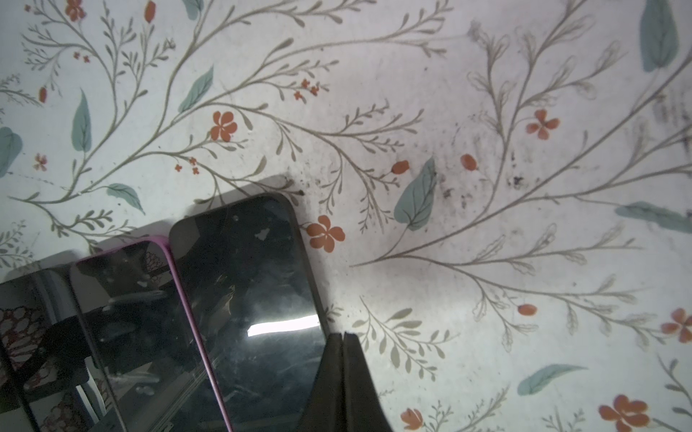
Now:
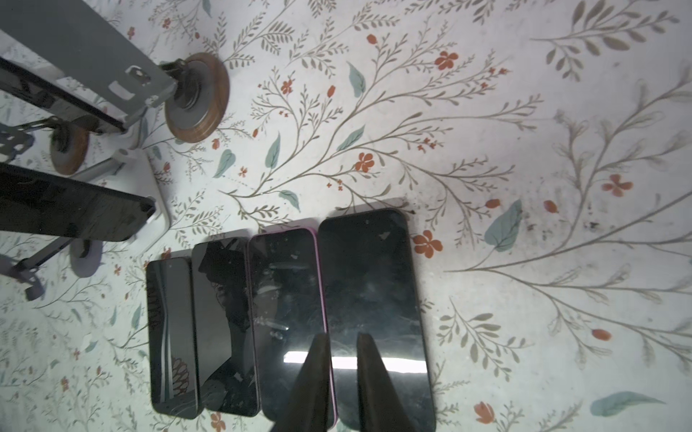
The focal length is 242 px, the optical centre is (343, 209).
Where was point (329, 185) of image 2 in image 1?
[178, 167]
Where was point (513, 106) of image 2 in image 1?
[415, 20]
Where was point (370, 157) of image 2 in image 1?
[229, 117]
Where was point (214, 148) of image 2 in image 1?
out of view
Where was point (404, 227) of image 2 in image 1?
[287, 218]
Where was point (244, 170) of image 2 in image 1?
[42, 159]
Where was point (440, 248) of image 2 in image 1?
[342, 237]
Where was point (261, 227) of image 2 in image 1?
[92, 244]
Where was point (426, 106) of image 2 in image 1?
[298, 27]
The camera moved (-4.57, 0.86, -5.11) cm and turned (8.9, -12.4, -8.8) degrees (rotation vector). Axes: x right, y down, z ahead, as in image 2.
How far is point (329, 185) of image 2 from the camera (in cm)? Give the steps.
Match in image 1: (178, 167)
Lens distortion: small
Without the rotation = (178, 167) rotated by (-8.9, 12.4, 8.8) degrees = (252, 190)
Shift in x = 252 − 329 = -77 px
Pixels from centre = 252 − 343 = -91 px
Depth = (focal length × move right − pixels from centre × move ahead) / shift = (242 × (-4.57) − (-91) × (-5.11)) / (-77) = (-1105.94 − 465.01) / (-77) = -1570.95 / (-77) = 20.4 cm
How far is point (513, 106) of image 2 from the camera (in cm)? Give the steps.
Match in image 1: (415, 20)
Lens distortion: small, but non-square pixels can throw off triangulation
Depth ≈ 15.9 cm
